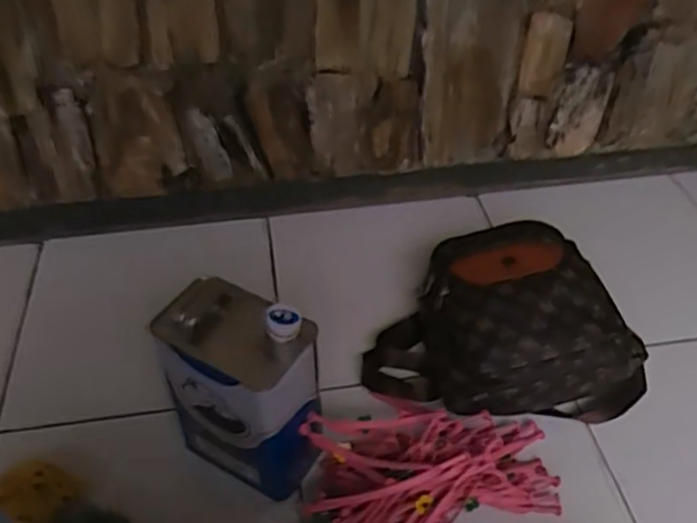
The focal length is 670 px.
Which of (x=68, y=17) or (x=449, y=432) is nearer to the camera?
(x=449, y=432)

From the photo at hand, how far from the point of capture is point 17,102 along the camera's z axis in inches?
38.94

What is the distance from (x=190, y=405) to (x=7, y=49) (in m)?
0.574

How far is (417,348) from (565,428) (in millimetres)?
228

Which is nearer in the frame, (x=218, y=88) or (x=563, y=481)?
(x=563, y=481)

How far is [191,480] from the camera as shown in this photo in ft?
2.714

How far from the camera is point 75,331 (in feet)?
3.988

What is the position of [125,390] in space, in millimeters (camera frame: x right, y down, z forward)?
(-421, 242, 1266)

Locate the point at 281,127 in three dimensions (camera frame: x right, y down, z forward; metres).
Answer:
(-0.109, -0.218, 1.095)

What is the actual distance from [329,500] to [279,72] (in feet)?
2.039

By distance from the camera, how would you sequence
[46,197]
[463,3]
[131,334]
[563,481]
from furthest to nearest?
[131,334] → [46,197] → [463,3] → [563,481]

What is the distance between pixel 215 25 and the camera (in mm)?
1085

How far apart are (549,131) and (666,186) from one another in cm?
24.2

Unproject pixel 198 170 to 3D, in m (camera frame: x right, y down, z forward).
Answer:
(-0.248, -0.150, 1.114)

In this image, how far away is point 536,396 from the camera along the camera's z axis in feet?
2.820

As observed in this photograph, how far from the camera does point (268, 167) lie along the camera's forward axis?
3.713ft

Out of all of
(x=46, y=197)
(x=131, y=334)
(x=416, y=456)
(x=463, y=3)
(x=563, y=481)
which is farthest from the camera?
(x=131, y=334)

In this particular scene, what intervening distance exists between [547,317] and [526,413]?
14.1 centimetres

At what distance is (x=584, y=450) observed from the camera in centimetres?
88.0

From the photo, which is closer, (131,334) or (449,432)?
(449,432)

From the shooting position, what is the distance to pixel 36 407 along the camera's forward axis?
1.246 metres

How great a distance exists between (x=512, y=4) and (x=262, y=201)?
0.512 m

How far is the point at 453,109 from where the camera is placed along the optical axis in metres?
1.121
